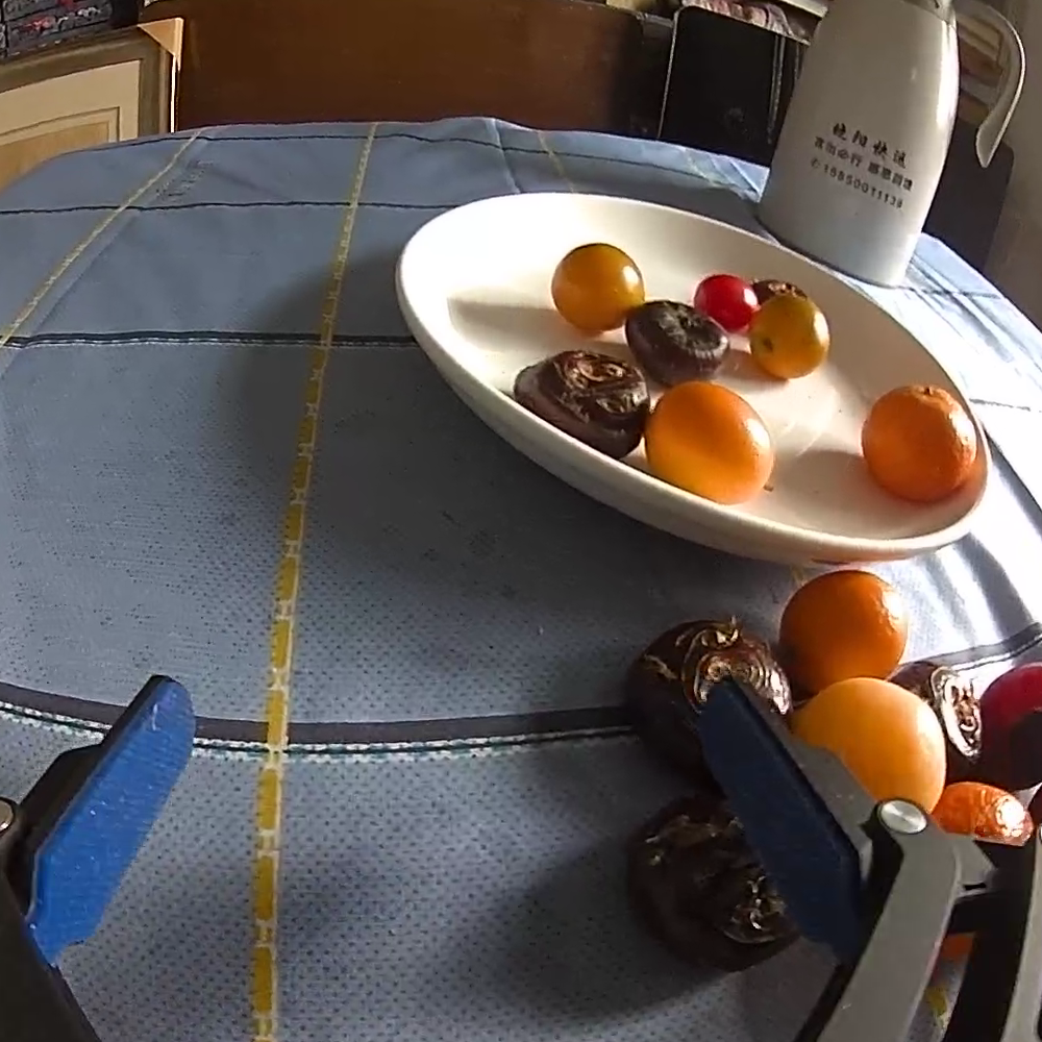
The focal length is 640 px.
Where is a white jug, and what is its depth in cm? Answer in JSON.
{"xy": [869, 124], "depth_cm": 32.6}
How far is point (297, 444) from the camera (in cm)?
20.8
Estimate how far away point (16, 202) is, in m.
0.360
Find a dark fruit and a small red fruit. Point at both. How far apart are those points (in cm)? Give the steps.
Dark fruit: pixel (591, 396), depth ≈ 18.6 cm
Small red fruit: pixel (724, 298), depth ≈ 25.8 cm
Gap across the image ≈ 10.1 cm
Depth gap = 25.8 - 18.6 = 7.2 cm
Straight-line distance = √(gap across the image² + depth gap²) = √(10.1² + 7.2²) = 12.4 cm
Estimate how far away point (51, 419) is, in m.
0.207
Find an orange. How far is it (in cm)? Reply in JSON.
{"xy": [915, 435], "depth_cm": 18.1}
